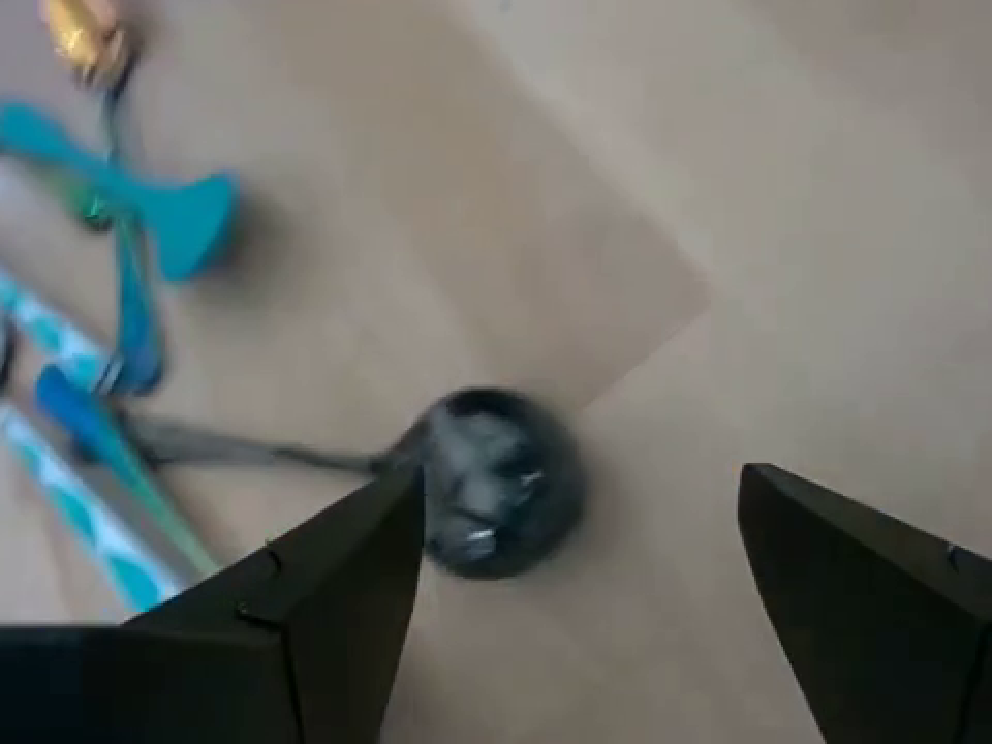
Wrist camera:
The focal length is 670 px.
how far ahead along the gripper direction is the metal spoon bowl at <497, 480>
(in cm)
1.6 cm

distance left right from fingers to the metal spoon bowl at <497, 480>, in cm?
left 1.4 cm

